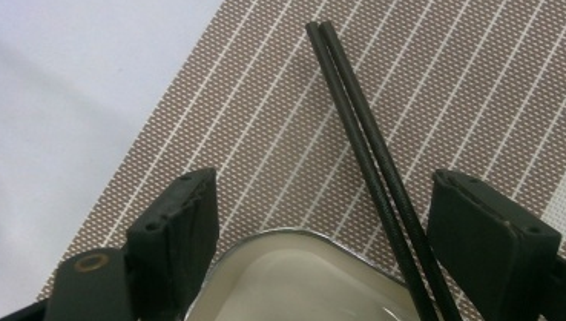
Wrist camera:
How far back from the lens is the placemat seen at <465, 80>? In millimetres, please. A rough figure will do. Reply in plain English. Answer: Roughly 130 millimetres.
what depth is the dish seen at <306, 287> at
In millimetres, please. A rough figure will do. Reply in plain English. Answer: 125 millimetres.
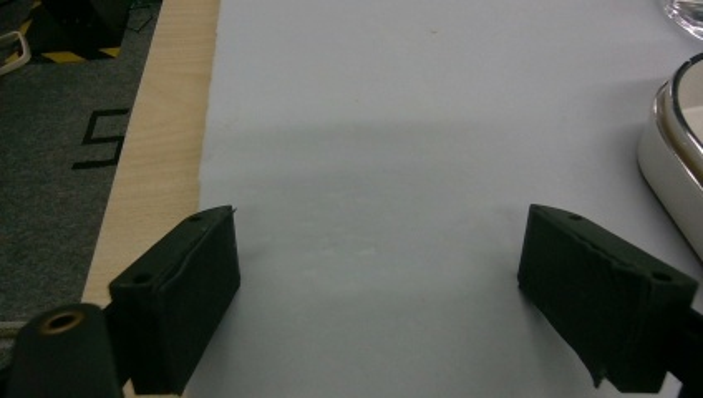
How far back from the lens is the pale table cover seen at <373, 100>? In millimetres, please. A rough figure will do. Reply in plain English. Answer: Roughly 137 millimetres.
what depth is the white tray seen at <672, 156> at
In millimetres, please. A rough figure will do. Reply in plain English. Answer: 100 millimetres.
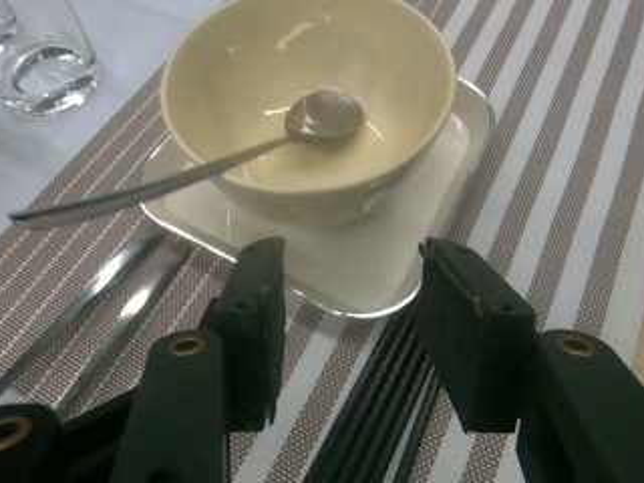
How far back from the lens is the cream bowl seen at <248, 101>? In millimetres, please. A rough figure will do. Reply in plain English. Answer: Roughly 225 millimetres.
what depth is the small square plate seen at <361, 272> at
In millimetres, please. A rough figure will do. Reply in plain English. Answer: 212 millimetres.
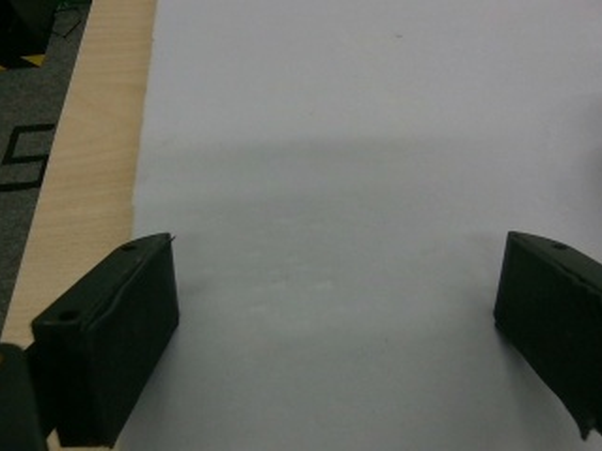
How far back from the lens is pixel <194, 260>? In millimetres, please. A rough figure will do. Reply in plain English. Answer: Roughly 112 millimetres.
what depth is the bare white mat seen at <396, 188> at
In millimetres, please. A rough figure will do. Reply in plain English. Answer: 121 millimetres.
